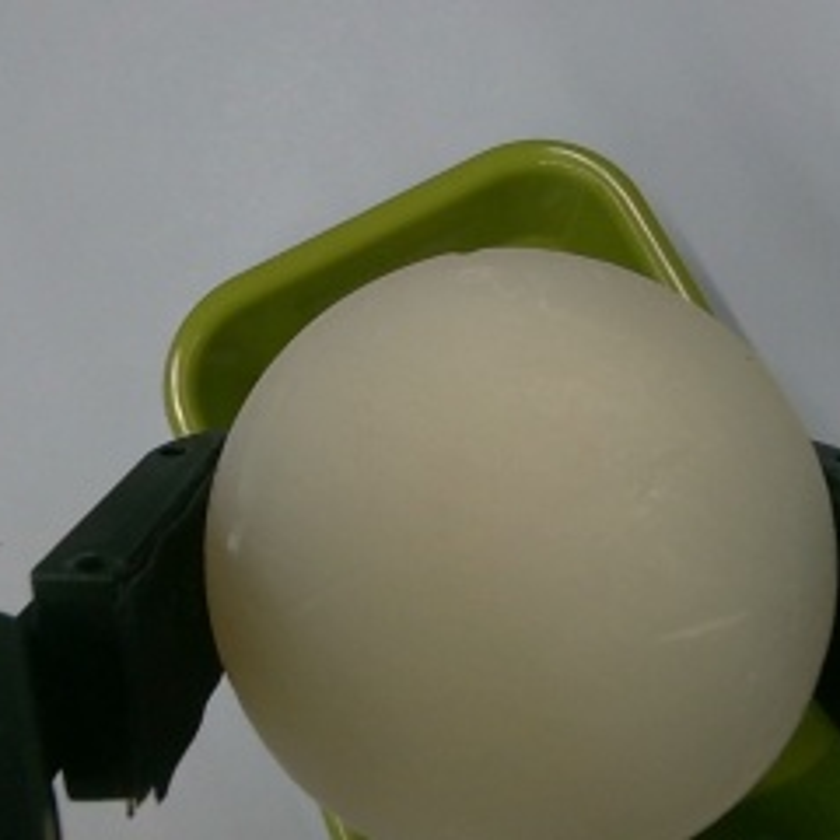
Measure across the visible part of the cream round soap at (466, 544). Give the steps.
Physical size ≈ 6.3 cm
Edges: (208, 544), (831, 544)
Apparent size = 831 − 208 = 623 px
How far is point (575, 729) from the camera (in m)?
0.07
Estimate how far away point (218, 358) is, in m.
0.14
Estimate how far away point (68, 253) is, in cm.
18.9
